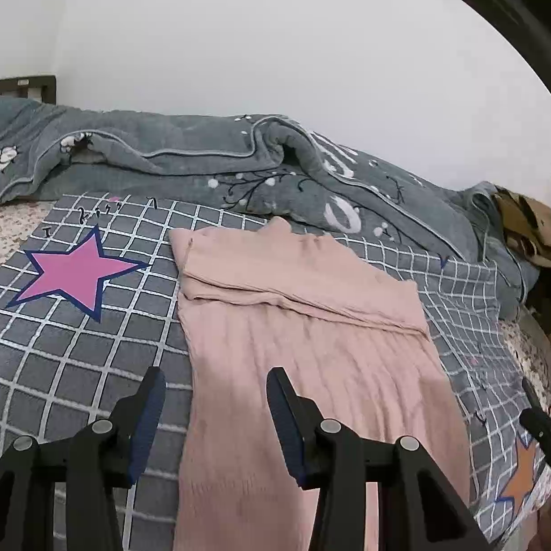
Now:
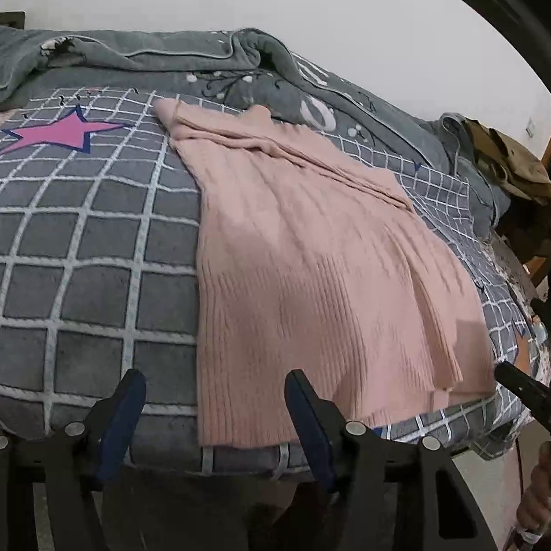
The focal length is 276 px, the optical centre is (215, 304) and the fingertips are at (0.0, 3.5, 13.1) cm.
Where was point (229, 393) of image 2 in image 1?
out of view
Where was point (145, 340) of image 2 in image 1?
[139, 517]
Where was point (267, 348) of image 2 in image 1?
[228, 533]
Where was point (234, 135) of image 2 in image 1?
[243, 289]
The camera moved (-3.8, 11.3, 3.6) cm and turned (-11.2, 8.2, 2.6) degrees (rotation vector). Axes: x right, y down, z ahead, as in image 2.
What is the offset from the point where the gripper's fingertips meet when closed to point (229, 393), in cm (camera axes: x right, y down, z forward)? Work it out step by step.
In image 1: out of view, so can't triangulate
Depth ≈ 13.6 cm
Right of the camera ≈ 0.7 cm
Down from the camera ≈ 4.6 cm
From the fingertips = (right, down, depth) - fingertips = (0.7, 4.6, 13.6) - (0.0, 3.5, 13.1) = (0.7, 1.1, 0.5) cm
Would the fingertips close on that exact spot? maybe
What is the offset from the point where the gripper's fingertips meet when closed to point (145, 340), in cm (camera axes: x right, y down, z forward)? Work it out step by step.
In image 1: (139, 517)
Lens distortion: too large to triangulate
Depth ≈ 14.2 cm
Right of the camera = (x - centre x) · depth / focal length = (145 - 215) · 14.2 / 276 = -3.6 cm
Down from the camera = (y - centre y) · depth / focal length = (340 - 304) · 14.2 / 276 = 1.9 cm
From the fingertips = (right, down, depth) - fingertips = (-3.6, 1.9, 14.2) - (0.0, 3.5, 13.1) = (-3.6, -1.6, 1.1) cm
Would the fingertips close on that exact spot? no
